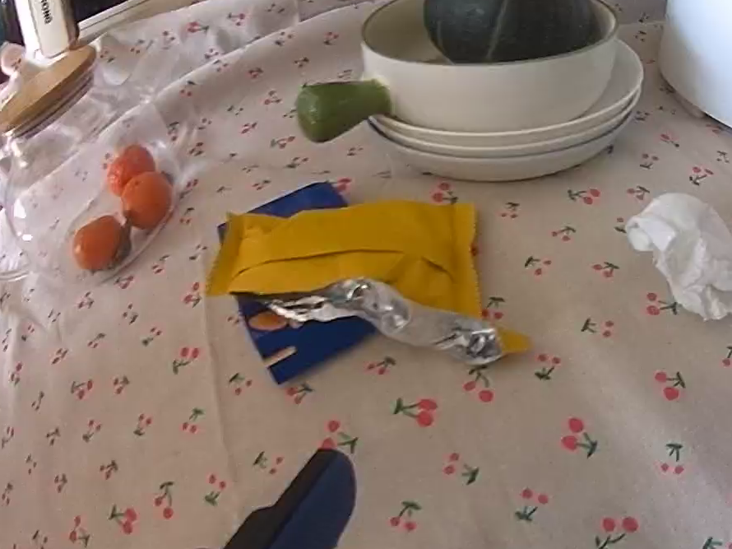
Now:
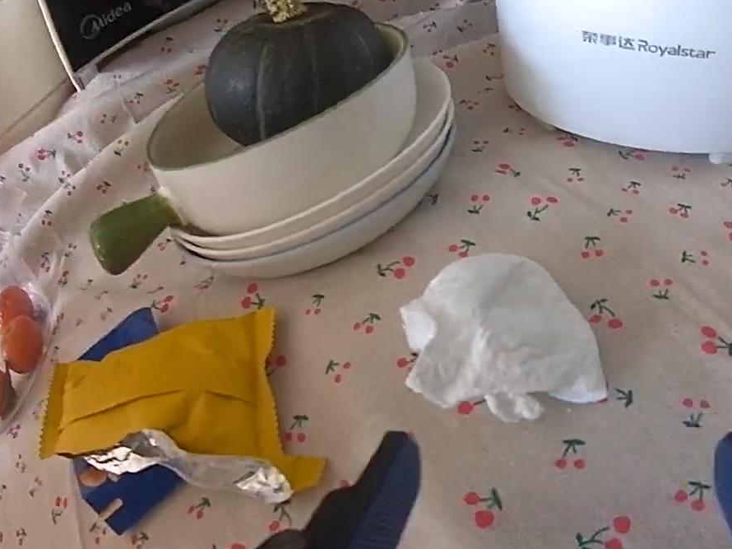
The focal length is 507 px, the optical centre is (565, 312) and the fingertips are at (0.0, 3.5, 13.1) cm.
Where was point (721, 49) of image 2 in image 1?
out of view
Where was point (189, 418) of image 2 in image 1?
[403, 277]
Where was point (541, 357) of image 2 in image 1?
out of view
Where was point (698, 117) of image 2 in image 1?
out of view
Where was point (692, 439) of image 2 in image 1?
out of view
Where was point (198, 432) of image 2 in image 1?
[413, 290]
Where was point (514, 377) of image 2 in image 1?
[724, 277]
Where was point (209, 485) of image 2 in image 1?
[412, 340]
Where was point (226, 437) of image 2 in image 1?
[435, 301]
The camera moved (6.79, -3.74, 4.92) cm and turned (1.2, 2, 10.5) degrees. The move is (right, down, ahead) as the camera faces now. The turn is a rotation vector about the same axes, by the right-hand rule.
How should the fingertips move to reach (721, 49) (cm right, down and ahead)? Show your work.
Match in image 1: out of view, so can't triangulate
Estimated depth ≈ 21.7 cm
Right of the camera ≈ 7.7 cm
Down from the camera ≈ -12.9 cm
Offset = (right, down, depth) − fingertips = (7.7, -12.9, 21.7) − (0.0, 3.5, 13.1) = (7.7, -16.4, 8.6) cm
Would the fingertips close on that exact spot? no
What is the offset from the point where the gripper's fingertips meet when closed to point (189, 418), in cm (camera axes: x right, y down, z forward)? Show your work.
Match in image 1: (403, 277)
Lens distortion: too large to triangulate
Estimated depth ≈ 15.0 cm
Right of the camera ≈ -14.2 cm
Down from the camera ≈ 4.0 cm
Offset = (right, down, depth) − fingertips = (-14.2, 4.0, 15.0) − (0.0, 3.5, 13.1) = (-14.2, 0.5, 1.9) cm
Would the fingertips close on that exact spot? no
